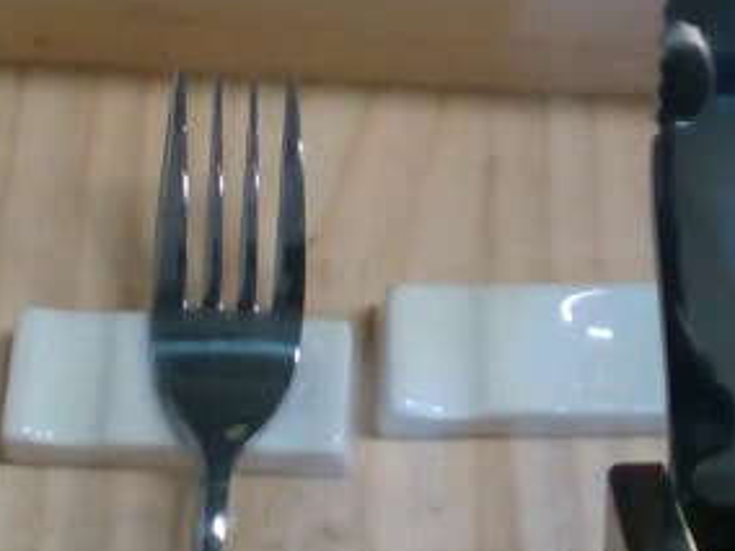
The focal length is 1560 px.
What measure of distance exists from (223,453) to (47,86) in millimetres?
108

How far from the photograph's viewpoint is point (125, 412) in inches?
13.31

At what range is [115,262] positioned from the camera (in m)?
0.368

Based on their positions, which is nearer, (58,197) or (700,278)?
(700,278)

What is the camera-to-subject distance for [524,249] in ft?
1.224

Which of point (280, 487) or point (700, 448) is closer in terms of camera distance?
point (700, 448)

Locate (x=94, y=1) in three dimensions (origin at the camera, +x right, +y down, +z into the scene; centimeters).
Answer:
(-6.1, -6.1, 35.3)

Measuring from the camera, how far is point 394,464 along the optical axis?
0.353 meters

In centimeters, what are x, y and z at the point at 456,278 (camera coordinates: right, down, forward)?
(2.1, 0.1, 37.0)

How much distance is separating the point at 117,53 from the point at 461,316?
0.343ft

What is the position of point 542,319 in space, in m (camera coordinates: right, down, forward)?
(0.039, 0.010, 0.349)

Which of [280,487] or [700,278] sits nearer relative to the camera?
[700,278]

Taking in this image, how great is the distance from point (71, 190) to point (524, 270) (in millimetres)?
109

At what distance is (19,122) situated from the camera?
38.0 centimetres

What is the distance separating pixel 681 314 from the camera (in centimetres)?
17.2

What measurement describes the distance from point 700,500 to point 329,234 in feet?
0.685

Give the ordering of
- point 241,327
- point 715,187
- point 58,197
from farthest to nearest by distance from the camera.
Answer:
point 58,197 → point 241,327 → point 715,187

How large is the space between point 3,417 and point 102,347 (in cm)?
2.5

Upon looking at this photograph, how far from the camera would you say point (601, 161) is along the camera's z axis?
382mm

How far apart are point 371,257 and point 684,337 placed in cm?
20.2

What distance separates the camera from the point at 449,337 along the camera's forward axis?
0.348 meters

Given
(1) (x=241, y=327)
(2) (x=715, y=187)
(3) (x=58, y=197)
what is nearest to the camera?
(2) (x=715, y=187)

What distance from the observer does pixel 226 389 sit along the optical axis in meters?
0.335
